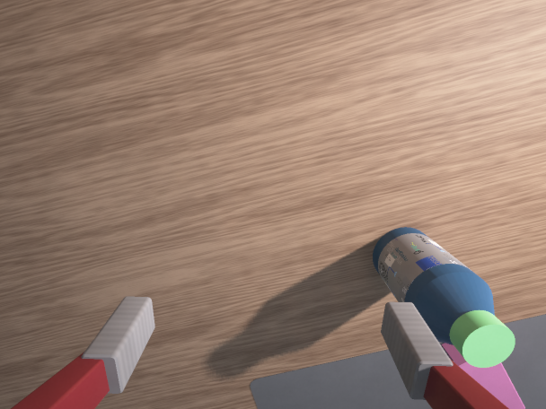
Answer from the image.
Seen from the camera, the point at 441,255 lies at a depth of 23.0 cm.
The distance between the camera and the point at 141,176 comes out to 26.5 cm.
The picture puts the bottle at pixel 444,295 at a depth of 20.0 cm.
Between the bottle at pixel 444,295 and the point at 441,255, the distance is 4.0 cm.
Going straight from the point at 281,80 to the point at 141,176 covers 14.1 cm.
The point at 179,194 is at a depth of 27.1 cm.
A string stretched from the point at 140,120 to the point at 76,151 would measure 6.0 cm.
